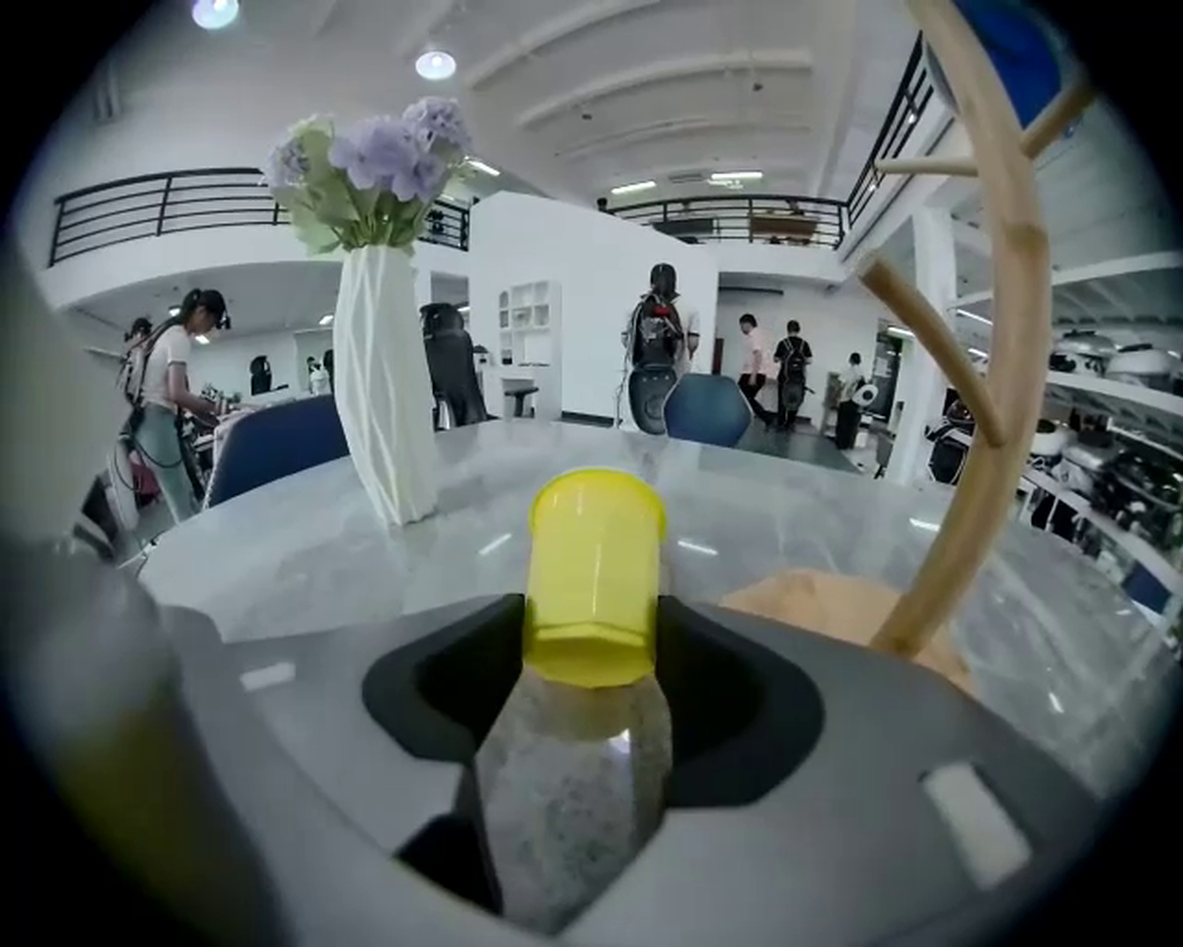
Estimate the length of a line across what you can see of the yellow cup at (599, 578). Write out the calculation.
Physical size ≈ 4.8 cm
Edges: (529, 575), (657, 581)
Apparent size = √((657 - 529)² + (581 - 575)²) = 128 px
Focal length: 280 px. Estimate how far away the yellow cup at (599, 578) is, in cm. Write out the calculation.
Distance = focal length × physical size / apparent size = 280 × 4.8 / 128 = 10.5 cm
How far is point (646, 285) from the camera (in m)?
2.921
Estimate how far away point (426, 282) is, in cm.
354.6
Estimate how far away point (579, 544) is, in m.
0.102
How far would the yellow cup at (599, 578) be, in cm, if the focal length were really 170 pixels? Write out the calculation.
Distance = focal length × physical size / apparent size = 170 × 4.8 / 128 = 6.4 cm
